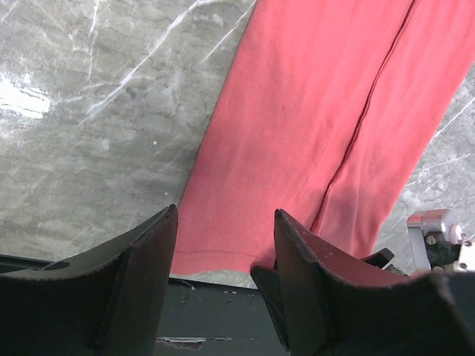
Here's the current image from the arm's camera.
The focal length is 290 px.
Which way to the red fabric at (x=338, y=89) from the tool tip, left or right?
My answer: right.
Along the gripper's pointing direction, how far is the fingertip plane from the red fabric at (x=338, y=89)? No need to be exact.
6 inches ahead.
